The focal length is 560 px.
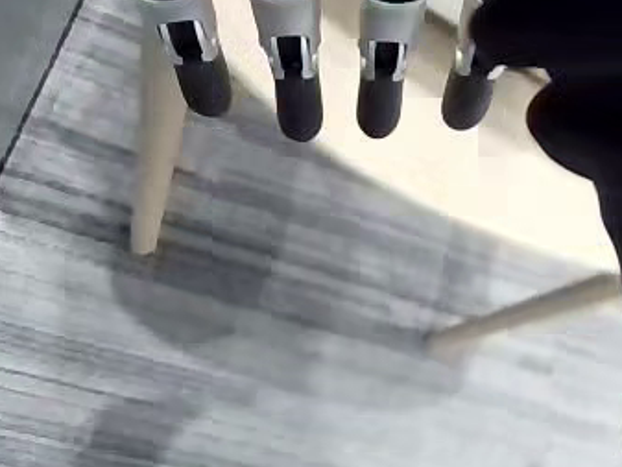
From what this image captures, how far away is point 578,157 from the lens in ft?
0.199

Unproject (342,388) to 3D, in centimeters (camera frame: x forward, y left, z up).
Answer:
(58.9, -3.4, -16.1)

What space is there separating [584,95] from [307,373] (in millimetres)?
555

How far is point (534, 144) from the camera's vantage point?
216 millimetres

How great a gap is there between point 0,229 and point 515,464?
22.57 inches

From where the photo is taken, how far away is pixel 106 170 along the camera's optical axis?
60.1 centimetres

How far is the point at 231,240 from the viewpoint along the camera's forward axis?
23.90 inches

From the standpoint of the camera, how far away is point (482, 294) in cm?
64.3

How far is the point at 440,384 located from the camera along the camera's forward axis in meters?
0.608

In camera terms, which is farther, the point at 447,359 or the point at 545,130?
the point at 447,359

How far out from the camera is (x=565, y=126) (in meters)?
0.061

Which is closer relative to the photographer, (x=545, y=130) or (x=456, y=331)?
(x=545, y=130)

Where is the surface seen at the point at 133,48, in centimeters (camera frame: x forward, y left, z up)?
(63.9, 19.0, 20.3)

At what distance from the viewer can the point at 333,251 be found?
0.624m

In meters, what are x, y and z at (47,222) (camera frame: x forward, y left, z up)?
(0.580, 0.247, 0.012)

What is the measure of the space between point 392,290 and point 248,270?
15.9 cm

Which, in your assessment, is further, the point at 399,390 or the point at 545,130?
the point at 399,390

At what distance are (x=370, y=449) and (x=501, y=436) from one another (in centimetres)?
15.2

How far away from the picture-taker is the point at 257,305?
0.595m

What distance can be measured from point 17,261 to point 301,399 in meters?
0.296

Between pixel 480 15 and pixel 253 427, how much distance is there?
1.817 ft
